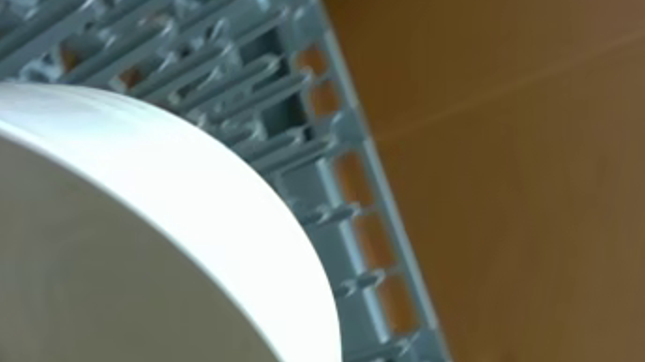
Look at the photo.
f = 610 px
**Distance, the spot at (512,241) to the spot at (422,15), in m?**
0.250

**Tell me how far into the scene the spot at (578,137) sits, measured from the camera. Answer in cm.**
58.8

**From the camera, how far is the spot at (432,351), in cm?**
44.3

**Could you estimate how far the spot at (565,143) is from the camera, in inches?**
23.3

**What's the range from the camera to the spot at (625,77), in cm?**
57.3

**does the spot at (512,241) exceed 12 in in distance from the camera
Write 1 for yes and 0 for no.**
1

